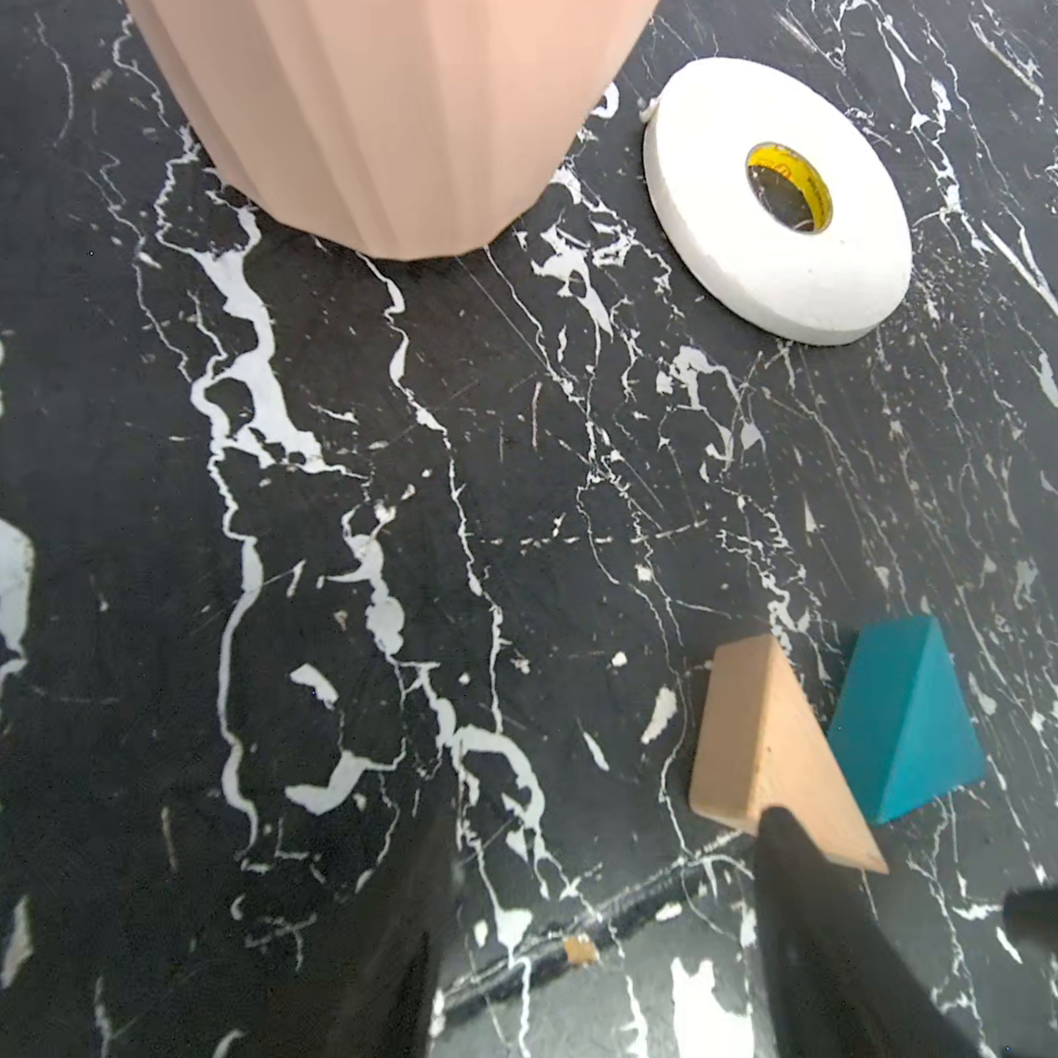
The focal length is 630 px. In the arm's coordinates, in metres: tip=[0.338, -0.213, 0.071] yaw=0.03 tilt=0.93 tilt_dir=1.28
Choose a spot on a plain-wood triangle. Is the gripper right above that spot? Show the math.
Plain-wood triangle: at (770, 745)
Spot straight below the gripper: (507, 816)
Error right in the image ≈ 0.053 m
Error up in the image ≈ 0.014 m
Image right, in the arm's axes = (cos(yaw), sin(yaw)) = (cos(0.03), sin(0.03)) = (1.000, 0.030)
Image up, in the arm's axes = (-sin(yaw), cos(yaw)) = (-0.030, 1.000)
Move = error right * image right + error up * image up = 0.053 * (1.000, 0.030) + 0.014 * (-0.030, 1.000) = (0.053, 0.016) m
Goal = tip + move = (0.338, -0.213) + (0.053, 0.016) = (0.391, -0.197) m
Length of the move = sqrt(0.053^2 + 0.016^2) = 0.055 m
Lined up (within 0.02 m)? 0.055 >= 0.02, so no
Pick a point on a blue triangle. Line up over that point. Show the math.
Blue triangle: at (908, 718)
Spot straight below the gripper: (507, 816)
Error right in the image ≈ 0.093 m
Error up in the image ≈ 0.020 m
Image right, in the arm's axes = (cos(yaw), sin(yaw)) = (cos(0.03), sin(0.03)) = (1.000, 0.030)
Image up, in the arm's axes = (-sin(yaw), cos(yaw)) = (-0.030, 1.000)
Move = error right * image right + error up * image up = 0.093 * (1.000, 0.030) + 0.020 * (-0.030, 1.000) = (0.092, 0.023) m
Goal = tip + move = (0.338, -0.213) + (0.092, 0.023) = (0.430, -0.190) m
Length of the move = sqrt(0.092^2 + 0.023^2) = 0.095 m
Lined up already (within 0.02 m)? 0.095 >= 0.02, so no
